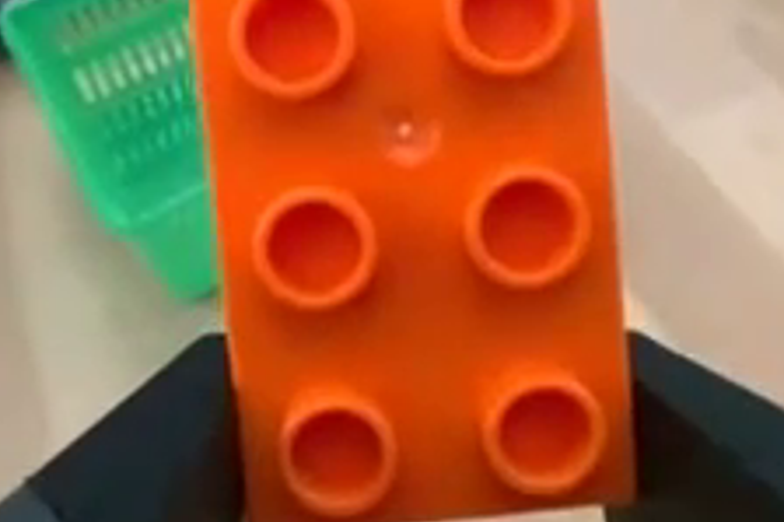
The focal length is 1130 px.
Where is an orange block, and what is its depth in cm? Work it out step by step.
Position in the image: (411, 113)
Edges: (206, 136), (607, 95)
Apparent size = √((607 − 206)² + (136 − 95)²) = 403 px
True size ≈ 3.2 cm
Depth = focal length × true size ÷ apparent size = 1130 × 3.2 ÷ 403 = 9.0 cm
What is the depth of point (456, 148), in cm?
9.0
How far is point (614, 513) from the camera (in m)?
0.097
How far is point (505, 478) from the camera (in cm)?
8.9
